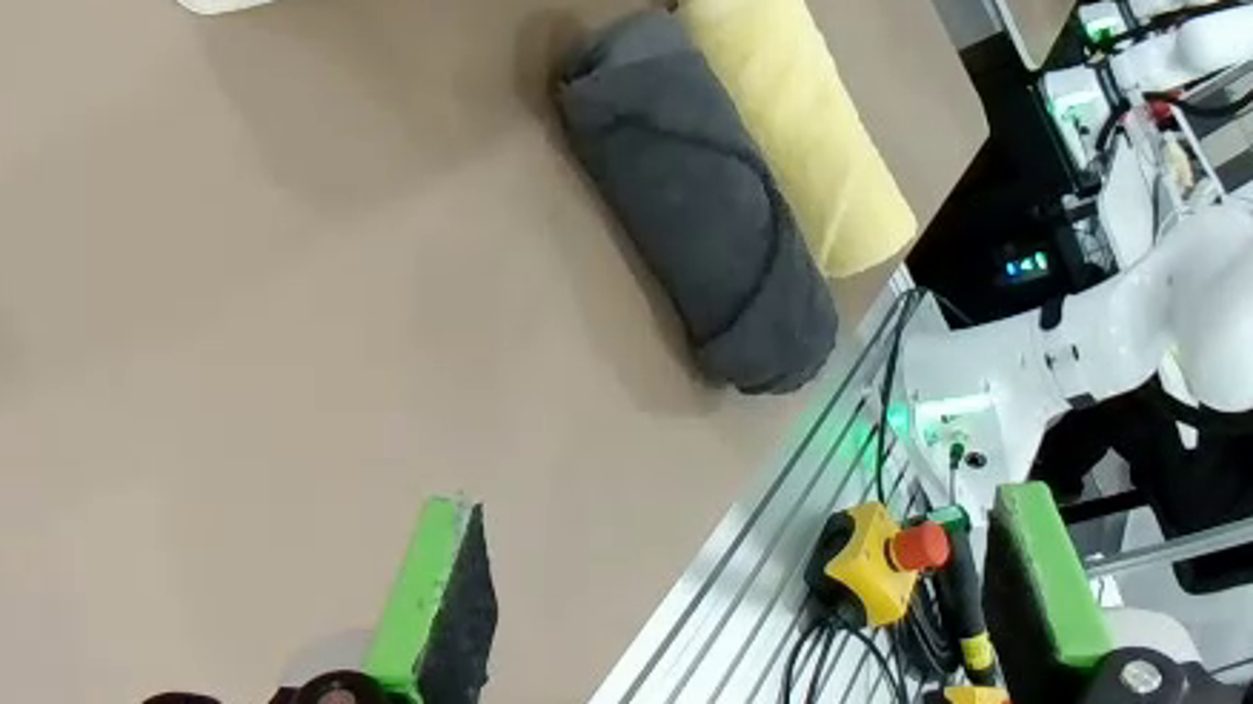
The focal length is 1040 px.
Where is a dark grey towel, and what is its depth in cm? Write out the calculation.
Location: (673, 158)
Edges: (601, 35), (801, 385)
Apparent size = √((801 - 601)² + (385 - 35)²) = 403 px
Actual size ≈ 20.5 cm
Distance = focal length × actual size / apparent size = 1040 × 20.5 / 403 = 52.9 cm
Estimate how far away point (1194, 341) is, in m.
0.882
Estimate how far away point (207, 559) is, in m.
0.299
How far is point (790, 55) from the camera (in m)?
0.626
